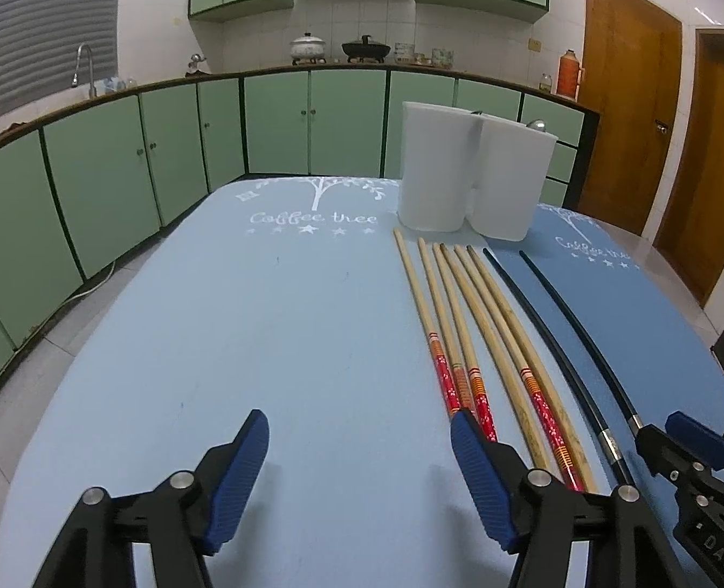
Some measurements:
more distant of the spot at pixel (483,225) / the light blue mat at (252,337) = spot at pixel (483,225)
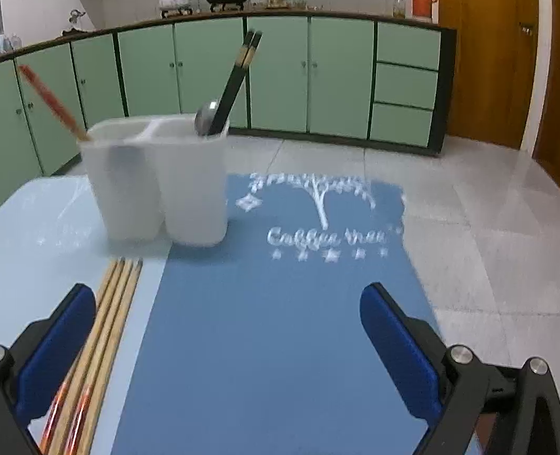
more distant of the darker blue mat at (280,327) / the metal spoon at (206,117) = metal spoon
